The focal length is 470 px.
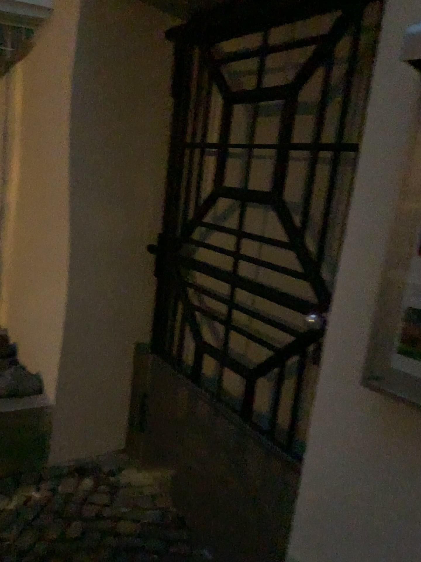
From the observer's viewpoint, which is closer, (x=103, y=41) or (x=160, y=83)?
(x=103, y=41)

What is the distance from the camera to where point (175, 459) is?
2.08 meters

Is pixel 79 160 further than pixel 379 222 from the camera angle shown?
Yes

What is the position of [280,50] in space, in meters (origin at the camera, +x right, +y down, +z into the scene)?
(0.26, -0.81, 1.68)

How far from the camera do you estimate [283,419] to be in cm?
171

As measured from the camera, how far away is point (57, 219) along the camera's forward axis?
2.36m

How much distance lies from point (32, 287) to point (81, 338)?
30.2 inches

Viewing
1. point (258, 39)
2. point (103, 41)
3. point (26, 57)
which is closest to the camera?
point (258, 39)

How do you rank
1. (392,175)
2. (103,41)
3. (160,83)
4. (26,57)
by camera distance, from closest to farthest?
1. (392,175)
2. (103,41)
3. (160,83)
4. (26,57)

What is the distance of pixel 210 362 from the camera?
81.1 inches

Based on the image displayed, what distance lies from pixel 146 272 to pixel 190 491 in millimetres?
987

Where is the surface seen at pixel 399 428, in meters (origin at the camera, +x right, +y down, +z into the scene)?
(0.33, 0.27, 0.81)

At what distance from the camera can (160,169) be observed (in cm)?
214

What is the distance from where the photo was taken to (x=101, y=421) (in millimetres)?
2279

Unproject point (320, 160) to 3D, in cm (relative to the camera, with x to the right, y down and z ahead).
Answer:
(37, -38, 154)

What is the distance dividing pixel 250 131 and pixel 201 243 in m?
0.49

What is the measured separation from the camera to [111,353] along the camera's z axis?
2.23 m

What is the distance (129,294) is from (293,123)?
110 cm

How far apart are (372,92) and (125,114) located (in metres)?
1.39

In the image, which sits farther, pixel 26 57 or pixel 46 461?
pixel 26 57

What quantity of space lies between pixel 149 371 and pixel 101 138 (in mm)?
1069

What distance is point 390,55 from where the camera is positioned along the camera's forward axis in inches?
32.1

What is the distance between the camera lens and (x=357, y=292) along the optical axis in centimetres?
86
